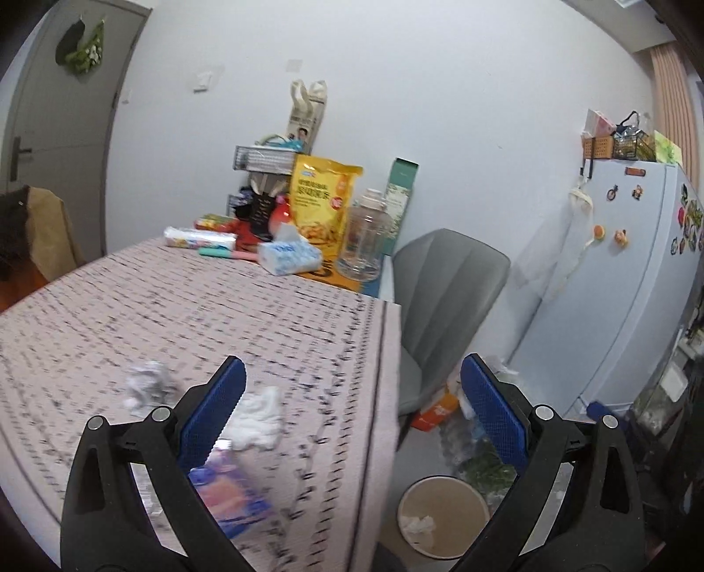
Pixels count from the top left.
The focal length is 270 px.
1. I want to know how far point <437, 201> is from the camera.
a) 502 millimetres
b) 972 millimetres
b
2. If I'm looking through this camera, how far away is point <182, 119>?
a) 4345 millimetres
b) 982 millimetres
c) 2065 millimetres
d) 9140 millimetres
b
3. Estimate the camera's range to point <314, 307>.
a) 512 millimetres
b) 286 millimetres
a
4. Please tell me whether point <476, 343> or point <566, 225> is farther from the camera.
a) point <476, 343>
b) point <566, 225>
a
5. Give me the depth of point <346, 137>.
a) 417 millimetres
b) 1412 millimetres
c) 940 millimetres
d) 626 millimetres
c
